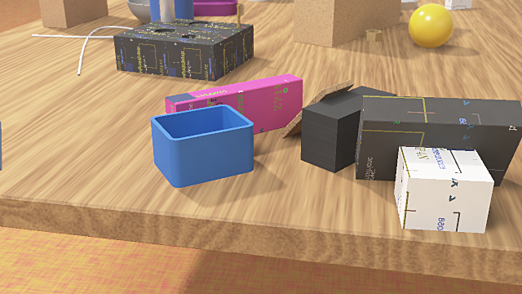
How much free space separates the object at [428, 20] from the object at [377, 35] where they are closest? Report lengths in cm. 4.8
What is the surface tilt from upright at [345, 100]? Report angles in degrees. 90
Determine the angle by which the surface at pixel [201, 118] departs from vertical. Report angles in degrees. 0
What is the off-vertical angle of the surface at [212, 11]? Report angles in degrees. 0
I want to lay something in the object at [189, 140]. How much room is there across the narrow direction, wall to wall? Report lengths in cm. 5.3
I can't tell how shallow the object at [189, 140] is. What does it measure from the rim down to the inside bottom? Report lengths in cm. 3.8
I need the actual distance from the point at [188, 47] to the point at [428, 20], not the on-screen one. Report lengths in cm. 36.8
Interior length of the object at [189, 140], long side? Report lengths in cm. 6.6
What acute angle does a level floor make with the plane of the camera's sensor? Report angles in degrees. 66
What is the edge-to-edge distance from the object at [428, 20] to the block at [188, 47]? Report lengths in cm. 24.4
